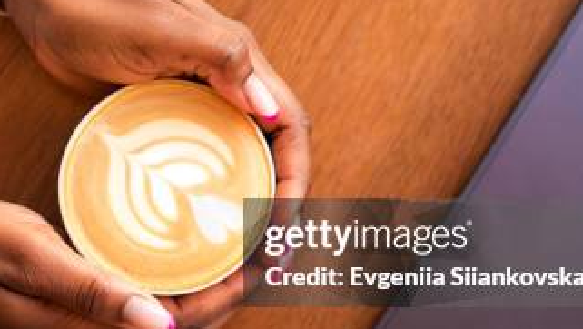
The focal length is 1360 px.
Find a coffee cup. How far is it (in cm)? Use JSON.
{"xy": [166, 186], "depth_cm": 60.1}
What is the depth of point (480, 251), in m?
0.616
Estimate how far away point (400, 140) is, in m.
0.642
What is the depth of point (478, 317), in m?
0.608
